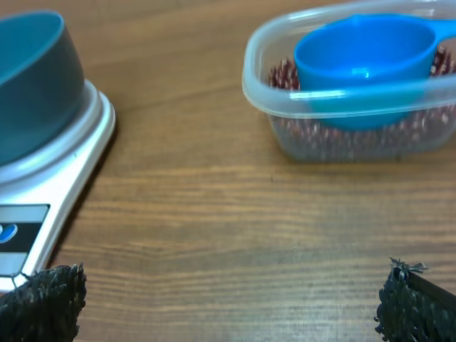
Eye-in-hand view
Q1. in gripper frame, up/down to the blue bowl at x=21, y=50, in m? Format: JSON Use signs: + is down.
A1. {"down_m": -0.052}

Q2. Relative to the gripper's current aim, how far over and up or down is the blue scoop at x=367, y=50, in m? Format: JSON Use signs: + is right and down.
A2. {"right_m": 0.098, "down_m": -0.057}

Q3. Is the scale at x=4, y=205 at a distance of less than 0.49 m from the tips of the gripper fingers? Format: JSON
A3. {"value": true}

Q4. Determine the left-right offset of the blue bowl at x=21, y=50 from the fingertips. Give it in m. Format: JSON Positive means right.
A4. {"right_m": -0.224}

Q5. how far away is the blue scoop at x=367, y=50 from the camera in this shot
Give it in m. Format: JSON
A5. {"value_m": 0.233}

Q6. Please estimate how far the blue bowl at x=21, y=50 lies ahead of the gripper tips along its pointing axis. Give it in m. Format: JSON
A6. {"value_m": 0.264}

